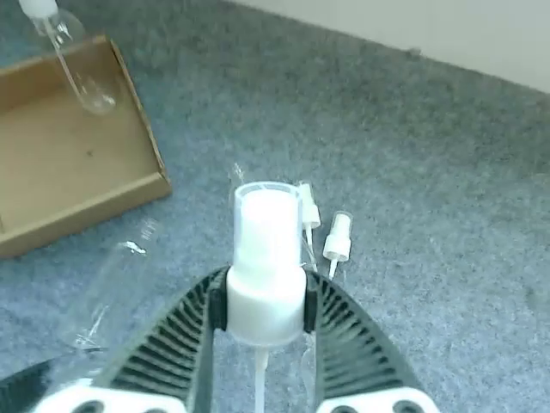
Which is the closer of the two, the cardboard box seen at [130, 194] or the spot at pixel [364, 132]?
The cardboard box seen at [130, 194].
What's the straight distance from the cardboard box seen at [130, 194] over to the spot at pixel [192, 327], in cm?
About 25.0 cm.
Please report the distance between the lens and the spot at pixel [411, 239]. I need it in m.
About 0.350 m.
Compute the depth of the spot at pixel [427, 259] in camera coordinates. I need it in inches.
About 13.6 in.
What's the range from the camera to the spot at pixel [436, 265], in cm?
About 34.4 cm.
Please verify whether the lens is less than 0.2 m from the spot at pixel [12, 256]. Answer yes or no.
No.
